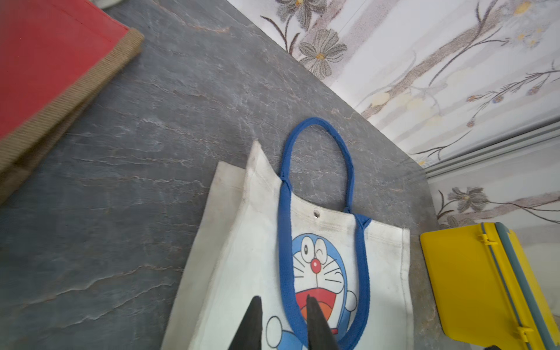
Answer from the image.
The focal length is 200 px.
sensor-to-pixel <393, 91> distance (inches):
19
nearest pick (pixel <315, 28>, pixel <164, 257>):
pixel <164, 257>
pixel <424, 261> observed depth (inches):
20
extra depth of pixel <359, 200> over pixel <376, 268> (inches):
4
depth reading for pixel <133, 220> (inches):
7
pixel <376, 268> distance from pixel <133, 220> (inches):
13
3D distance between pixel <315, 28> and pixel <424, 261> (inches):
23
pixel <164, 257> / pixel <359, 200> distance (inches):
13
